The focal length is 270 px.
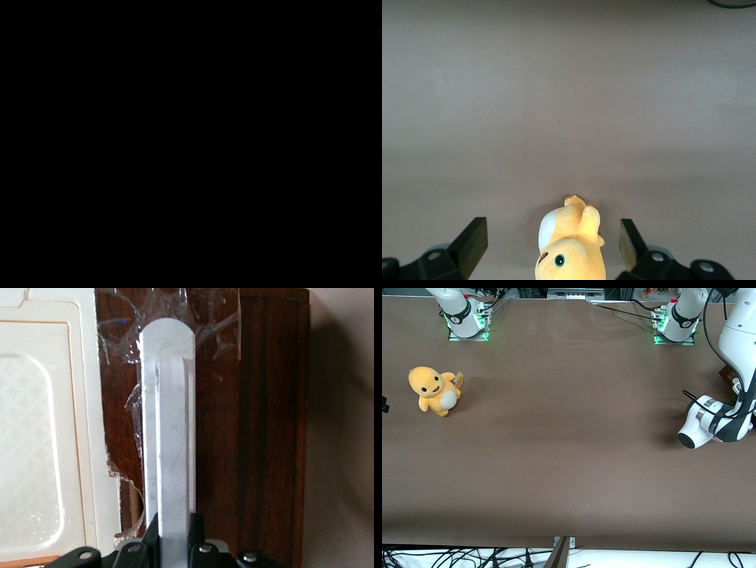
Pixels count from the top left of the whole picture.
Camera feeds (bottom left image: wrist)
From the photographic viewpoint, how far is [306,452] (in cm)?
29.2

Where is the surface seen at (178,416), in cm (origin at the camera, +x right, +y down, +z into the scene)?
(-0.4, -0.5, 12.1)

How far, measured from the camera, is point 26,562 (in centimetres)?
29.5

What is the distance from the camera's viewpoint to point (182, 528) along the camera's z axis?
12.5 cm

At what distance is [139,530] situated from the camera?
0.170 metres

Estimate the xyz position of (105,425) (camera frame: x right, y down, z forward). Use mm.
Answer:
(-47, -2, 154)

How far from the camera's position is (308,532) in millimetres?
299

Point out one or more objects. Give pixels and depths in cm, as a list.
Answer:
- white bar handle (169,432): 12.1 cm

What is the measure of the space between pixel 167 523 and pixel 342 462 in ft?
0.632

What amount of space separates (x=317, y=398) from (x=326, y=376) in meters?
0.024

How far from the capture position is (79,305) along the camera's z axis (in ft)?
0.890

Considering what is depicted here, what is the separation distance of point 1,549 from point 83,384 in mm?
203

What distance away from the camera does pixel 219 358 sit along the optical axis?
0.503 ft

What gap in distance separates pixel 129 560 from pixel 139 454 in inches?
2.52

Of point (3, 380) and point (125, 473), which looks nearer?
point (125, 473)

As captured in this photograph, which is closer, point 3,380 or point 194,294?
point 194,294

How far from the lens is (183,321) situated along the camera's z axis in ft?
0.479
